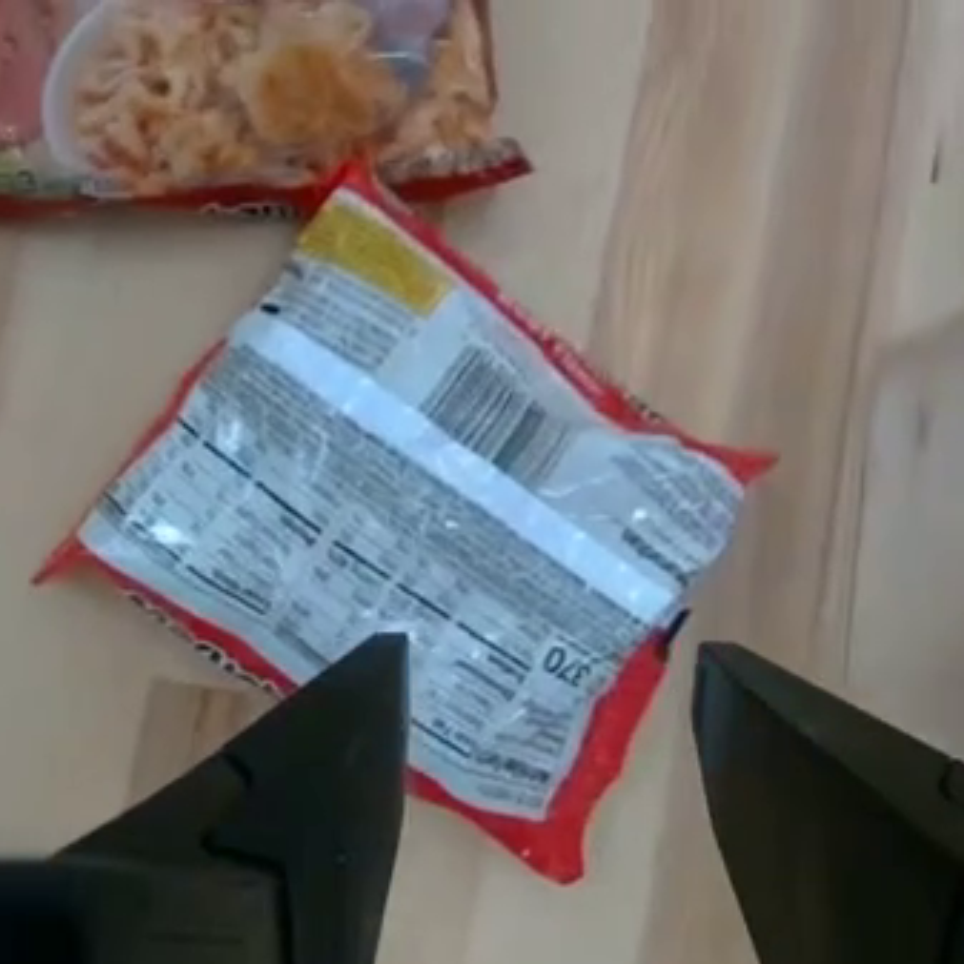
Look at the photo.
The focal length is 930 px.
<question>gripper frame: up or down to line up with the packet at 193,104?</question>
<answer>Up</answer>
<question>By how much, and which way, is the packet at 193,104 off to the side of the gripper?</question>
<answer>70 mm to the left</answer>
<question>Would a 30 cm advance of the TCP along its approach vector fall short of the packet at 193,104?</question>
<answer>No</answer>
